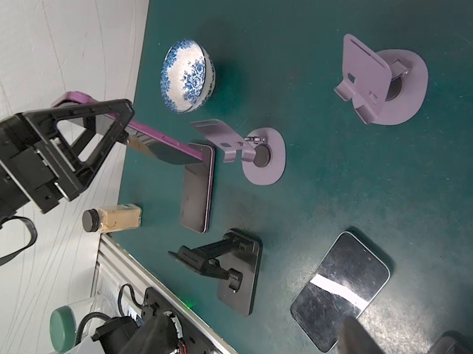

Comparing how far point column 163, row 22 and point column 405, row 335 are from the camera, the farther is point column 163, row 22.
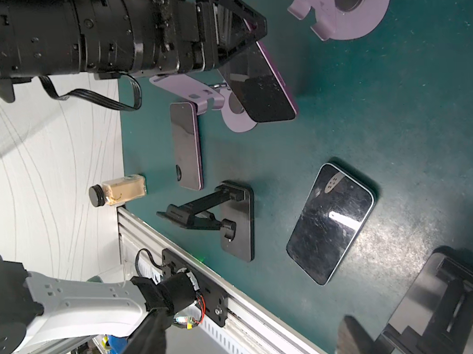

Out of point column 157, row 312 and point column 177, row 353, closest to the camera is point column 157, row 312.
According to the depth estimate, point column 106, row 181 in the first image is 0.73 m from the camera.
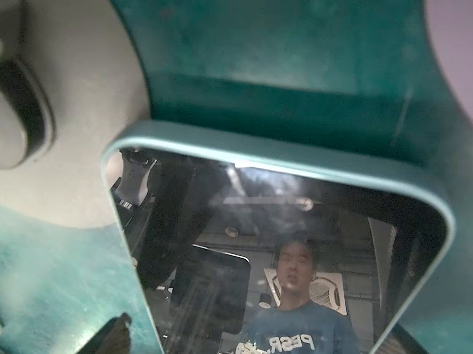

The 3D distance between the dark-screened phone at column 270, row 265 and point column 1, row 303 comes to 0.16 m.
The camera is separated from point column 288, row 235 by 0.07 m.
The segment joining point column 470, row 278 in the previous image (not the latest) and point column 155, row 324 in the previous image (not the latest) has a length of 0.30 m.
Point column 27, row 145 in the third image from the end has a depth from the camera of 0.23 m.
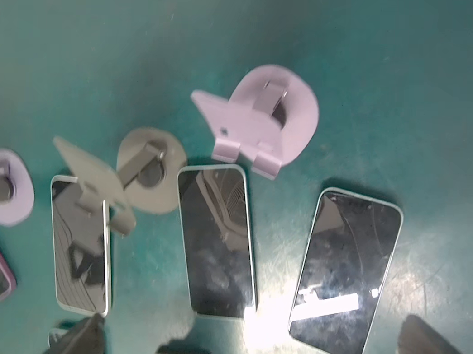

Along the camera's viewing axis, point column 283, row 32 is 0.27 m out.
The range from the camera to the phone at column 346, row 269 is 0.28 m.
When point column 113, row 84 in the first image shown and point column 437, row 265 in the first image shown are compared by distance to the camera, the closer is point column 437, row 265 in the first image shown.
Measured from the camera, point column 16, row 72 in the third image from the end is 0.19 m away.
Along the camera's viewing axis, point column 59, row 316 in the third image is 0.16 m out.
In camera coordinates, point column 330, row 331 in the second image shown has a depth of 0.41 m.
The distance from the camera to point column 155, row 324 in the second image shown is 0.09 m.
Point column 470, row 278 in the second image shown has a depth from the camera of 0.28 m.
